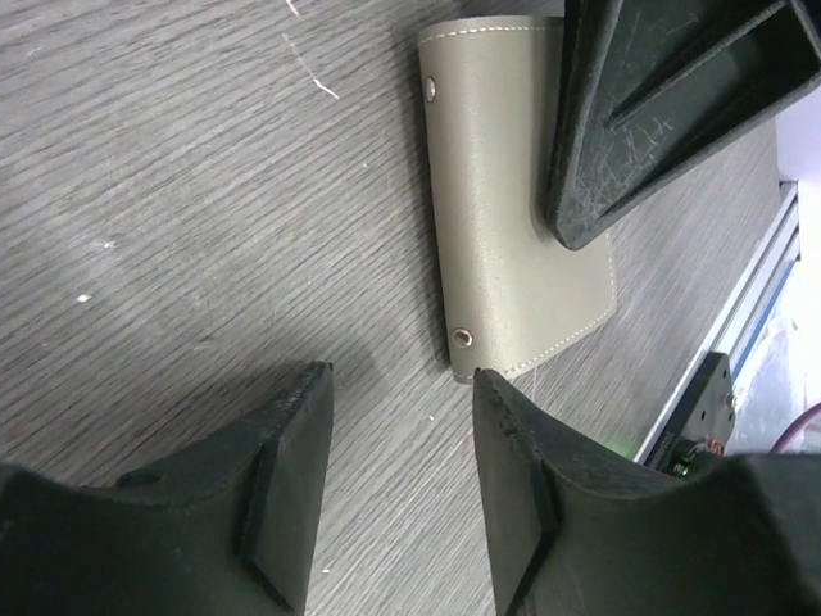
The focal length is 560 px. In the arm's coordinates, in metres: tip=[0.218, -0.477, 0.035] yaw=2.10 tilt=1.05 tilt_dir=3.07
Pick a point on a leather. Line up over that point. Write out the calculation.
Leather: at (527, 289)
Spot straight below the gripper: (359, 369)
Error right in the image ≈ 0.048 m
Error up in the image ≈ 0.023 m
Image right, in the arm's axes = (cos(yaw), sin(yaw)) = (cos(2.10), sin(2.10)) = (-0.505, 0.863)
Image up, in the arm's axes = (-sin(yaw), cos(yaw)) = (-0.863, -0.505)
Move = error right · image right + error up · image up = 0.048 · (-0.505, 0.863) + 0.023 · (-0.863, -0.505) = (-0.044, 0.030) m
Goal = tip + move = (0.218, -0.477) + (-0.044, 0.030) = (0.174, -0.447) m
Length of the move = √((-0.044)² + 0.030²) = 0.053 m
Lined up before the move (within 0.02 m)? 0.053 ≥ 0.02, so no
